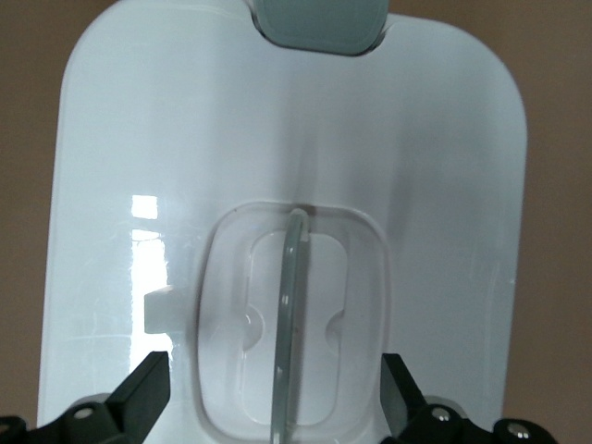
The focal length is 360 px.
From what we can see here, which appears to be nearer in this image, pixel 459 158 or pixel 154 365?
pixel 154 365

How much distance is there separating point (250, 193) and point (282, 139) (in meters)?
0.04

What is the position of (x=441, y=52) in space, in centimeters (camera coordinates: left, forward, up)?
(-8.3, 20.6, 10.1)

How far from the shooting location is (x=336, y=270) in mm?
203

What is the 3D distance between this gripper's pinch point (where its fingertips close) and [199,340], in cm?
5.6

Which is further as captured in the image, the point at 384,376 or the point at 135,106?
the point at 135,106

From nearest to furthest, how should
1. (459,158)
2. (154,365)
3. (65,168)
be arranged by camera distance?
1. (154,365)
2. (65,168)
3. (459,158)

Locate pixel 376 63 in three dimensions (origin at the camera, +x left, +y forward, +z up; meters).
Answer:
(-0.044, 0.202, 0.092)

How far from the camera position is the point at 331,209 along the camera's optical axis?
204 mm

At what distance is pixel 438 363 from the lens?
0.21 metres

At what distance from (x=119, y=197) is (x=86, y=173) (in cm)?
2.1

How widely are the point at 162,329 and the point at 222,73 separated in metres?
0.14

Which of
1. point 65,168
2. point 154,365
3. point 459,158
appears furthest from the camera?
point 459,158

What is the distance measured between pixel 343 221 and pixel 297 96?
75mm

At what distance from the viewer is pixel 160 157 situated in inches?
7.58

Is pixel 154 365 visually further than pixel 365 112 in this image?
No

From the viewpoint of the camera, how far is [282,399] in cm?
19.6

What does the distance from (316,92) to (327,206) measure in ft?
0.21

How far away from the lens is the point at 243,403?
0.20 metres

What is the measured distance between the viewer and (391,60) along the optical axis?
0.20 m

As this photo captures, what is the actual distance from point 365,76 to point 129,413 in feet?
0.63

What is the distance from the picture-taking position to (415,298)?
20.9 cm

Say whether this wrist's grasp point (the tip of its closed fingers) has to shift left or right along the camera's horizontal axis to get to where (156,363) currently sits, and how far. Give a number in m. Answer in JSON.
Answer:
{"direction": "left", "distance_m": 0.045}

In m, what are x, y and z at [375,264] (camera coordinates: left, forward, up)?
(-0.044, 0.207, -0.022)

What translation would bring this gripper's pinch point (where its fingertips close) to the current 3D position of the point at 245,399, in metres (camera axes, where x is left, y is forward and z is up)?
(0.020, 0.036, -0.035)

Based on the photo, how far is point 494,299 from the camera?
0.22 metres

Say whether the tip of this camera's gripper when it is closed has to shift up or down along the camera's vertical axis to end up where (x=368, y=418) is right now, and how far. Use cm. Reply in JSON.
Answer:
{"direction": "down", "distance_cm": 4.9}
